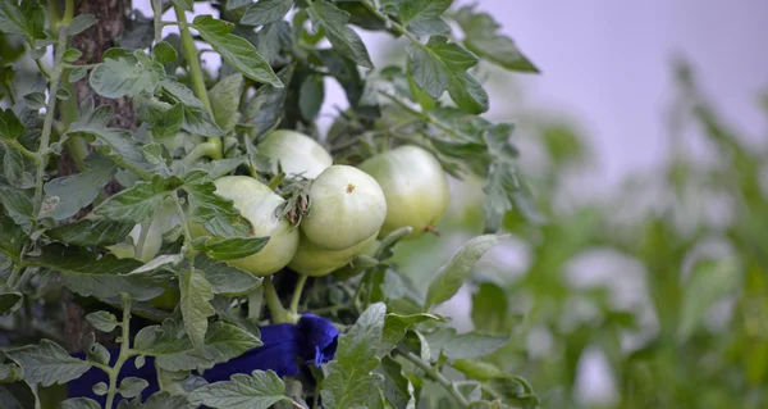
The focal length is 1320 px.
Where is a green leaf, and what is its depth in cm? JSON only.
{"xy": [95, 272], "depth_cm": 80.7}
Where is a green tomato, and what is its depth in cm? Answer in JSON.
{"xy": [260, 222], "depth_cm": 81.6}
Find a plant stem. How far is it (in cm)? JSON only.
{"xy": [274, 301], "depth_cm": 89.9}
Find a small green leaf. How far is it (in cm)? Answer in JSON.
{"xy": [236, 50], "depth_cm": 81.1}
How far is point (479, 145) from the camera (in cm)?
98.8
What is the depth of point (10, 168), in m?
0.792
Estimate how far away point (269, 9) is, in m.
0.828
